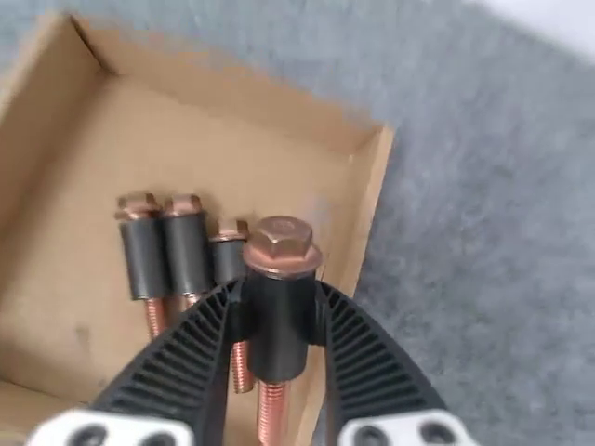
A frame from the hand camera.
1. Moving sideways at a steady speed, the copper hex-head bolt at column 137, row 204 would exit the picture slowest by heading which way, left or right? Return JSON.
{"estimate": "right"}
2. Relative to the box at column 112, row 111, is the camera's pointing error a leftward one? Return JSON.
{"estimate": "no"}
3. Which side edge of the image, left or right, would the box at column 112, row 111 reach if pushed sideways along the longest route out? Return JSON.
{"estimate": "right"}
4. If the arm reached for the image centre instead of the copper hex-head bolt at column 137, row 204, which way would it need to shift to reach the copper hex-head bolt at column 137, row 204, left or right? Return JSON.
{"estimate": "left"}
